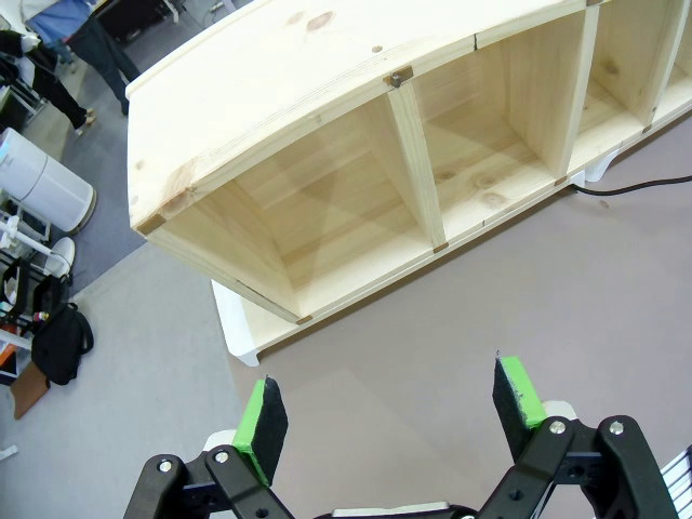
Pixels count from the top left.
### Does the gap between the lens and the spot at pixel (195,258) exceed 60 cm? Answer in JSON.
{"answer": false}

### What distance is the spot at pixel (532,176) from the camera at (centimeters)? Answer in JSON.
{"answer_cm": 45}

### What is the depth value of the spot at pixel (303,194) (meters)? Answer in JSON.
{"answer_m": 0.55}

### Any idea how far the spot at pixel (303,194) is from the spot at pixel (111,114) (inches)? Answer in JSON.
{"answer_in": 118}

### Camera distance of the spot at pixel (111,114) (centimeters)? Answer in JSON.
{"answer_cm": 262}

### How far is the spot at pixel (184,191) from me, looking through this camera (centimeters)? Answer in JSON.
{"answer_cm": 23}

